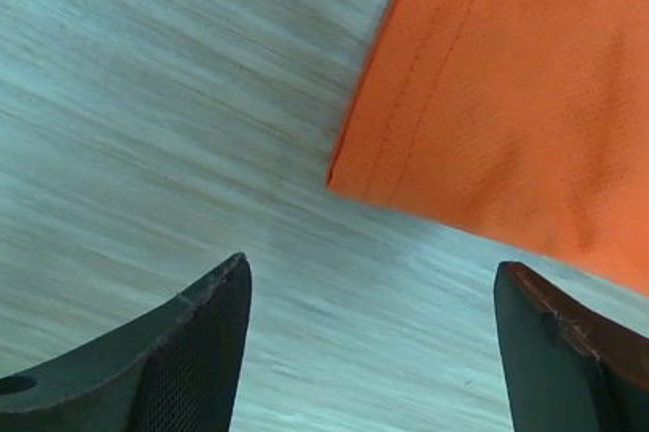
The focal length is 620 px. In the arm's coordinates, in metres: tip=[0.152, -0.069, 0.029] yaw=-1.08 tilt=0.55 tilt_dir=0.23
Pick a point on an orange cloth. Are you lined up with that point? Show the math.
Orange cloth: pixel (630, 79)
Where the gripper would land: (364, 240)
Error right in the picture ≈ 0.071 m
Error up in the picture ≈ 0.043 m
Picture right, in the arm's axes = (cos(yaw), sin(yaw)) = (cos(-1.08), sin(-1.08)) = (0.471, -0.882)
Picture up, in the arm's axes = (-sin(yaw), cos(yaw)) = (0.882, 0.471)
Move = error right * picture right + error up * picture up = 0.071 * (0.471, -0.882) + 0.043 * (0.882, 0.471) = (0.071, -0.042) m
Goal = tip + move = (0.152, -0.069) + (0.071, -0.042) = (0.223, -0.111) m
Length of the move = sqrt(0.071^2 + (-0.042)^2) = 0.082 m
Lined up (within 0.02 m)? 0.082 >= 0.02, so no
